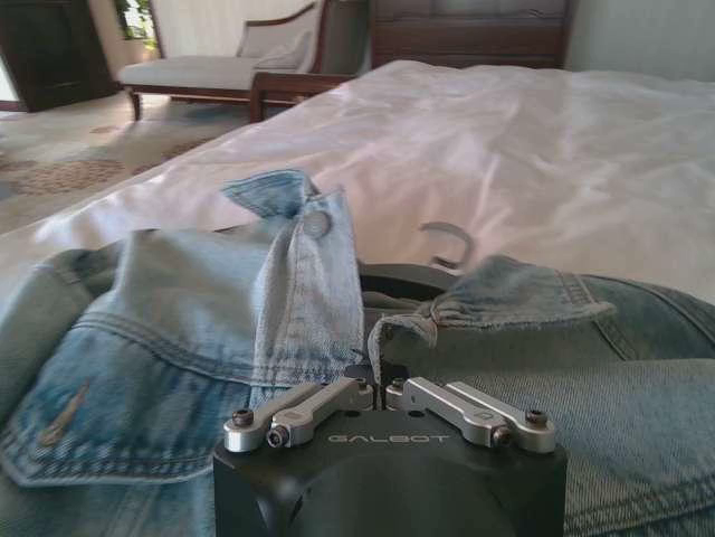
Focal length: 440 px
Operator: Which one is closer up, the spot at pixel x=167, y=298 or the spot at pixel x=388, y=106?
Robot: spot at pixel x=167, y=298
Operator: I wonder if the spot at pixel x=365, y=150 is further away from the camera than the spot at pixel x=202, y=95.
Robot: No
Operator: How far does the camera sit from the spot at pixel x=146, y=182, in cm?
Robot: 53.4
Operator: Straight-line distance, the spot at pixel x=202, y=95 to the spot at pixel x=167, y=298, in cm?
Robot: 299.3
